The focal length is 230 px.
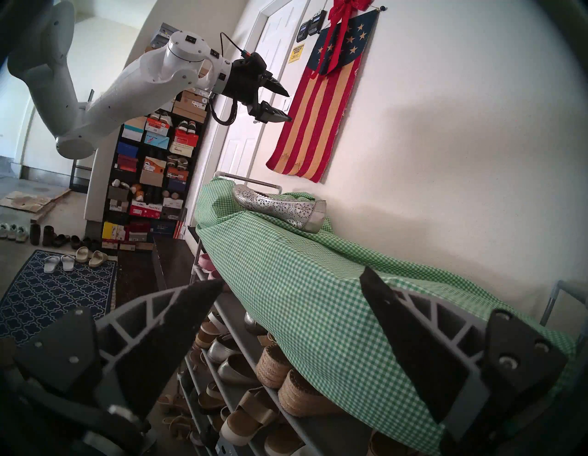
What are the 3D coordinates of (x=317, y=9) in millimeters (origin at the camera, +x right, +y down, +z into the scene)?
(140, -1142, 1015)

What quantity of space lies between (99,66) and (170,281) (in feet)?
14.66

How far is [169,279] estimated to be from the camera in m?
1.29

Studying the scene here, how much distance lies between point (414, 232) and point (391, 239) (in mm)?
61

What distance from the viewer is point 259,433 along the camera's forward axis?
393 mm

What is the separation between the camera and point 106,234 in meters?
1.88

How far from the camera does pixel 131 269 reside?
1566mm

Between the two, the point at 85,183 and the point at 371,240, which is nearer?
the point at 371,240

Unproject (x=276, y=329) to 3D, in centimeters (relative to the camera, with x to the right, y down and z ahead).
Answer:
(-2.0, 15.2, 30.9)

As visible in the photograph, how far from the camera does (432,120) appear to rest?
0.52 meters

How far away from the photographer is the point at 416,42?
1.867 feet

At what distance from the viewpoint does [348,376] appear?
21.7cm

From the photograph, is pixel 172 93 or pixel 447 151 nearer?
pixel 172 93

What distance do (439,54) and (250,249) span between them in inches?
28.08

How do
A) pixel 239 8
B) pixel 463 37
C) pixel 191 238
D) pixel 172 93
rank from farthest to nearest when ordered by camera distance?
pixel 239 8
pixel 191 238
pixel 463 37
pixel 172 93

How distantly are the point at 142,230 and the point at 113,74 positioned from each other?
11.191ft

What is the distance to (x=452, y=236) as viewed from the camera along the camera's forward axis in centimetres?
45.3
